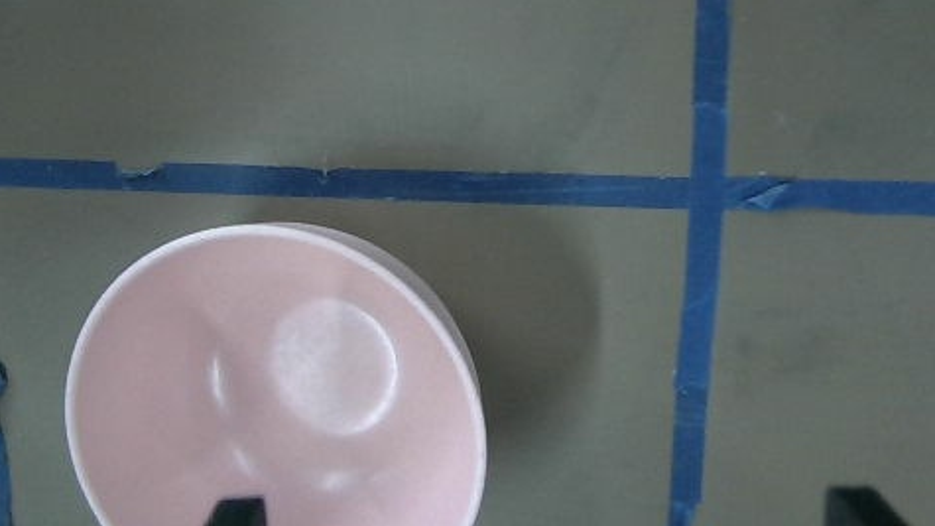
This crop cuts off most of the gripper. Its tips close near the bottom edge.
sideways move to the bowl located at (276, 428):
Left: 3 in.
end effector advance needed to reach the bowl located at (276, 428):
5 in.
